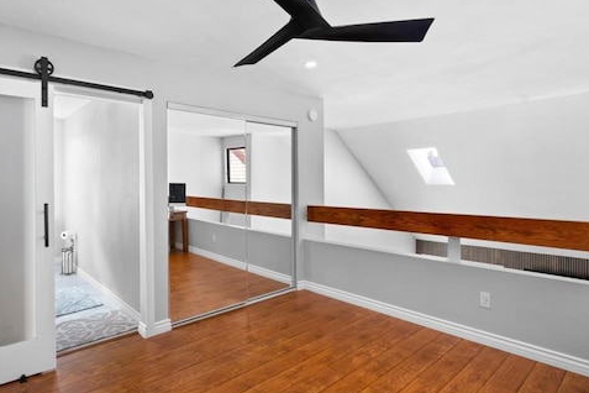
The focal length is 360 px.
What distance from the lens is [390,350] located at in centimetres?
296

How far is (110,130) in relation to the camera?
3650 mm

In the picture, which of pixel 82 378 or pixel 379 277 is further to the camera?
pixel 379 277

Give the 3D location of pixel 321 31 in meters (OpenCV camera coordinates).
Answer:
(0.13, -0.81, 1.77)

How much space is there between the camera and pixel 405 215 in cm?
358

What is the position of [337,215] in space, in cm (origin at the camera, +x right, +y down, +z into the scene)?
(46, 21, 415)

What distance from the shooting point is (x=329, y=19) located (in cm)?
236

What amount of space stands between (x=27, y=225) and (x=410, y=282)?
318 cm

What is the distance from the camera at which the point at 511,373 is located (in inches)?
105

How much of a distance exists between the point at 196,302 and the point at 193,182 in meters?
1.19

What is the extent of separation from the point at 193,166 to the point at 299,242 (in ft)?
5.25

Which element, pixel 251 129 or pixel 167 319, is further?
pixel 251 129

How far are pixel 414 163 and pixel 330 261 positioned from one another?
361 centimetres

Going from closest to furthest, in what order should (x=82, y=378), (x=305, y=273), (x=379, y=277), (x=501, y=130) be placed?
(x=82, y=378), (x=379, y=277), (x=305, y=273), (x=501, y=130)

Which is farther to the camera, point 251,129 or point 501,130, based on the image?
point 501,130

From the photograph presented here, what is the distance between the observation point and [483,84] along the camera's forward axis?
4.12m

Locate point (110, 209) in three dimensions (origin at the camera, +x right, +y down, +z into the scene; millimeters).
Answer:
(-1950, 138, 3692)

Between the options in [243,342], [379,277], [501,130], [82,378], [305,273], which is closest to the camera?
[82,378]

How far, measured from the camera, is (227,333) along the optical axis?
3.17m

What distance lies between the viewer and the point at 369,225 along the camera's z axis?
3.84 metres

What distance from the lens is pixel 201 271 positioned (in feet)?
12.8

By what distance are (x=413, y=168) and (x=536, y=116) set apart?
232 cm

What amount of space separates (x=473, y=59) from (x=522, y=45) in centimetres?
39
